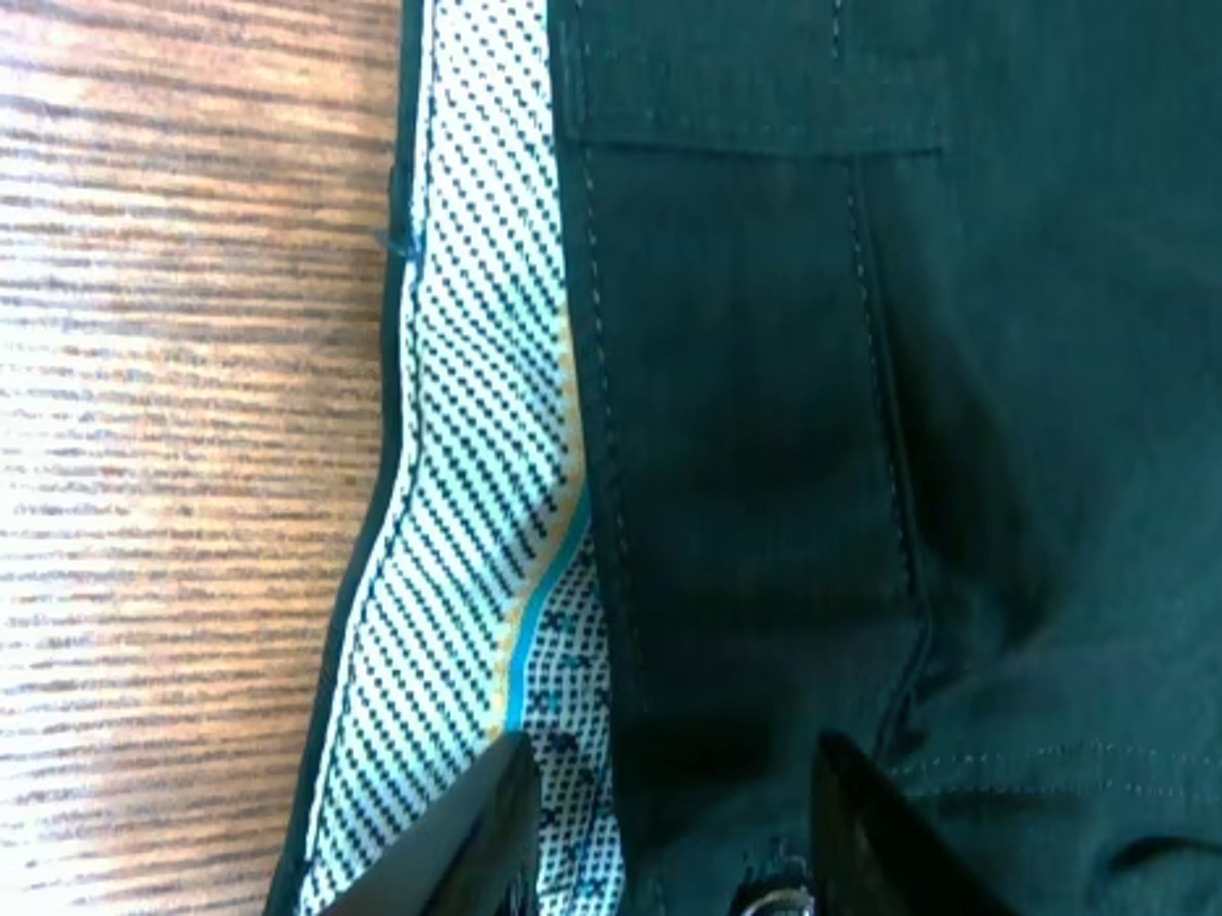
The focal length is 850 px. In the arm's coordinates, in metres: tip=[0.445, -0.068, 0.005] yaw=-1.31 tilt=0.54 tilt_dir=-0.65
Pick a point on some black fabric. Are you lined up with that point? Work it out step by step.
Black fabric: at (1050, 367)
Where the gripper would land: (635, 732)
Error right in the picture ~ 0.071 m
Error up in the picture ~ 0.045 m
Picture right, in the arm's axes = (cos(yaw), sin(yaw)) = (cos(-1.31), sin(-1.31)) = (0.258, -0.966)
Picture up, in the arm's axes = (-sin(yaw), cos(yaw)) = (0.966, 0.258)
Move = error right * picture right + error up * picture up = 0.071 * (0.258, -0.966) + 0.045 * (0.966, 0.258) = (0.062, -0.057) m
Goal = tip + move = (0.445, -0.068) + (0.062, -0.057) = (0.507, -0.125) m
Length of the move = sqrt(0.062**2 + (-0.057)**2) = 0.084 m
Lined up (within 0.02 m)? 0.084 >= 0.02, so no
